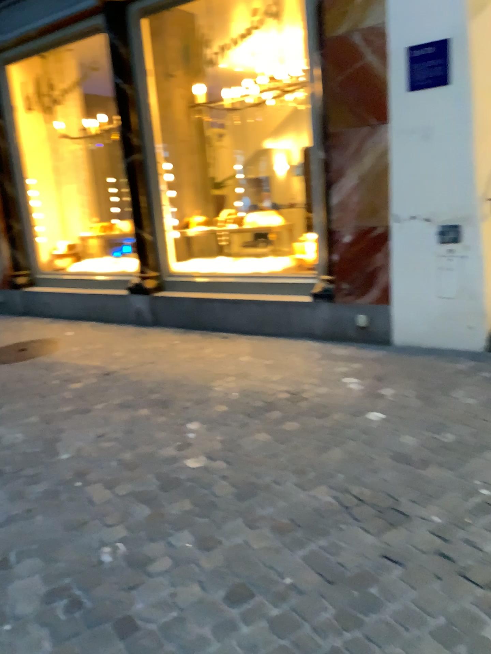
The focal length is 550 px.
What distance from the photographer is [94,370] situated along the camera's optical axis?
4.23 metres

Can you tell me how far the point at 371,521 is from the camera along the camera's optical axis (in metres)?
2.07

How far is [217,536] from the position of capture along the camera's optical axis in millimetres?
2080

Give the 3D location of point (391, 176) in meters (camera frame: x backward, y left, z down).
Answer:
(-3.86, -1.03, -1.01)

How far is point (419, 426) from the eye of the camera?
2.79m

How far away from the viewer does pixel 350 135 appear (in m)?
3.95

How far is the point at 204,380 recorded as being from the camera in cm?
377

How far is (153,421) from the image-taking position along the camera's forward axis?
320 centimetres

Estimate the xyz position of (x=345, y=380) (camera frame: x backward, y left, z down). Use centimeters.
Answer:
(-352, -64, 39)

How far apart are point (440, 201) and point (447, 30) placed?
1.05 m

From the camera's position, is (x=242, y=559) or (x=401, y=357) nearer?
(x=242, y=559)

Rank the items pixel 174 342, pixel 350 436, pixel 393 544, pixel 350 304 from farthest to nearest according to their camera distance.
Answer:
pixel 174 342
pixel 350 304
pixel 350 436
pixel 393 544

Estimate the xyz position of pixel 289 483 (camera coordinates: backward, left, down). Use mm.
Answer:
(-2400, -194, 711)

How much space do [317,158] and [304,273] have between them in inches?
38.5

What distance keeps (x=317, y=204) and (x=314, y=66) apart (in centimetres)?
99

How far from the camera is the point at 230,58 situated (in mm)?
4750

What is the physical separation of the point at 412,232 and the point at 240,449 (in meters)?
2.06

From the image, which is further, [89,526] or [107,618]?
[89,526]

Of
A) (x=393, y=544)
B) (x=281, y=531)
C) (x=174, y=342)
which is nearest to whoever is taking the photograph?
(x=393, y=544)

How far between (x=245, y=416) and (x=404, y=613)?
63.4 inches

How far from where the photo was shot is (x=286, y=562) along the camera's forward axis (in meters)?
1.90

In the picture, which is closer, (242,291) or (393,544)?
(393,544)

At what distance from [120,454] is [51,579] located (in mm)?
917
